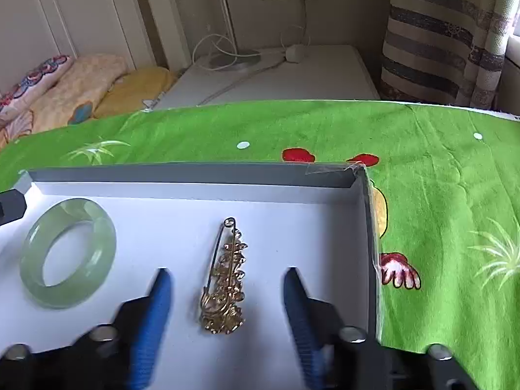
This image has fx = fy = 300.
What would you say the width of the gold filigree brooch pin seen at 225,278 is? (Unit: centimeters)
~2.0 cm
The tray seen at 195,172 to the gold filigree brooch pin seen at 225,278, how far? (Unit: centimeters)
~7.5 cm
What distance separates the white nightstand seen at 274,76 from the green cartoon-print cloth seen at 469,194? (Unit: centimeters)
~59.9 cm
